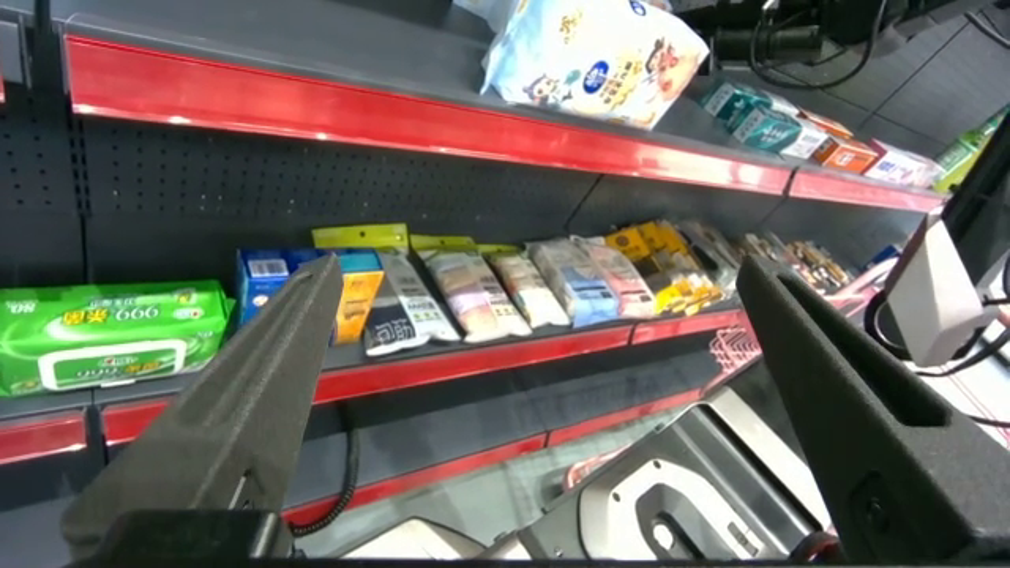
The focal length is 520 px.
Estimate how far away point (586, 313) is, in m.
0.969
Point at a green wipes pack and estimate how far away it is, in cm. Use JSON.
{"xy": [89, 336], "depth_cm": 51.4}
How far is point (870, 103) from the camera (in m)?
1.317
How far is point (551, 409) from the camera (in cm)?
138.5
